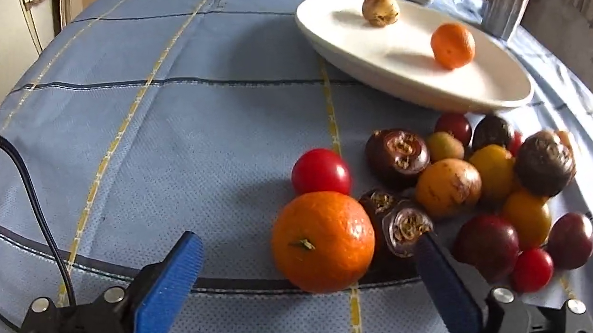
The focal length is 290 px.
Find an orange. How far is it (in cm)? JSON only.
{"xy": [324, 237], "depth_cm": 10.9}
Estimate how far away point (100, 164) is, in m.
0.164
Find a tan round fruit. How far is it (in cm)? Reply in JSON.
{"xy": [448, 188], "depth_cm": 14.2}
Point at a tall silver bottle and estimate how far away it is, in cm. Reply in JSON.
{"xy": [503, 14], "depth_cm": 40.2}
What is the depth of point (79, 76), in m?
0.225
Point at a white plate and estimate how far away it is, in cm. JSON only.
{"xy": [392, 60], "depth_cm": 27.1}
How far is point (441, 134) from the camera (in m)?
0.182
